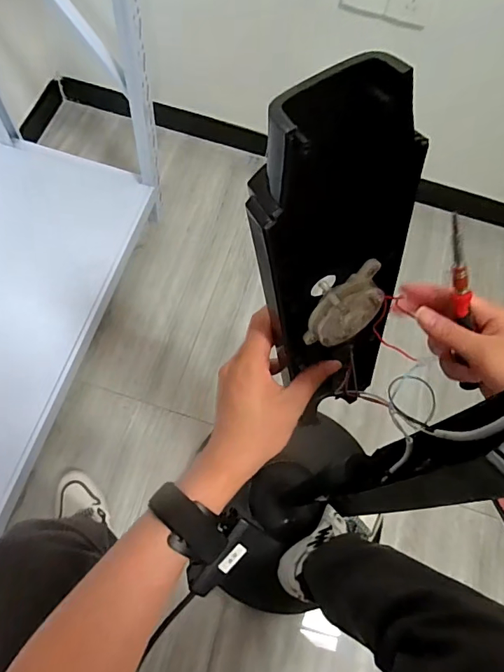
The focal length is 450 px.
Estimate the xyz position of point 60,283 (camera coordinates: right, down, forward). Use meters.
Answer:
(-0.443, -0.120, 1.030)

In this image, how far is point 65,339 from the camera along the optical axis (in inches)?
38.79

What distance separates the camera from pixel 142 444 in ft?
3.16

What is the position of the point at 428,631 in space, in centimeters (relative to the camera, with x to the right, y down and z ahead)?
(18.4, 31.1, 47.4)

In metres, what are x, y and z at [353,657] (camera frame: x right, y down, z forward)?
(0.191, 0.614, 0.850)

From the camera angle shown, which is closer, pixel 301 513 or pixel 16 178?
pixel 301 513

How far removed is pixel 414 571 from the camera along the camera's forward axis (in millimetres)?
612

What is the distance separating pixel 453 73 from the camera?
929 mm

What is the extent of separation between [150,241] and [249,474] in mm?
920

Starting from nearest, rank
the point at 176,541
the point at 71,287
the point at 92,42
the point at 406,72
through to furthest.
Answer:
the point at 406,72
the point at 176,541
the point at 92,42
the point at 71,287

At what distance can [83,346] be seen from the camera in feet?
3.09

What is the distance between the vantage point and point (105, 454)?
94.8cm

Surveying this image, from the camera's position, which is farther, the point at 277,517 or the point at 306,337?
the point at 277,517

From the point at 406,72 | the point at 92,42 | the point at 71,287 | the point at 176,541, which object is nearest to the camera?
the point at 406,72

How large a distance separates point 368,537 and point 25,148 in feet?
3.87

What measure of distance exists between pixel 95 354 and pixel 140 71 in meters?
0.59

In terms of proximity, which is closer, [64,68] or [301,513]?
[301,513]

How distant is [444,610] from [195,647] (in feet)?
1.80

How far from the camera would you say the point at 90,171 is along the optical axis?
114.4 centimetres

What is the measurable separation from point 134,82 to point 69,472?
765 millimetres

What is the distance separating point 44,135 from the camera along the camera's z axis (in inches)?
50.76

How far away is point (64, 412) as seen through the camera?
38.54 inches

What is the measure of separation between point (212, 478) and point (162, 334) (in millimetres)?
789
